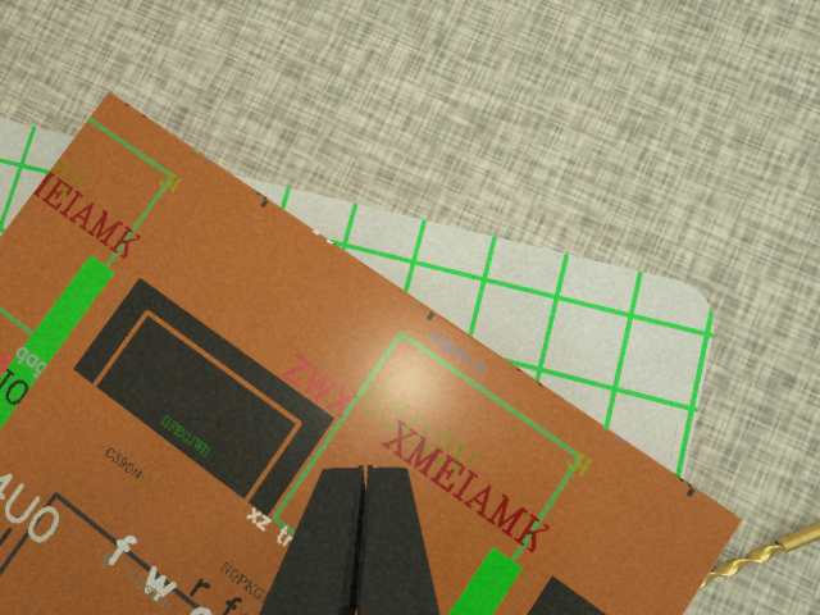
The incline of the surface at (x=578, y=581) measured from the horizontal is 0°.
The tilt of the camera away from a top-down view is 7°.
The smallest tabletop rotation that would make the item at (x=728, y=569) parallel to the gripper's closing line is 22°.
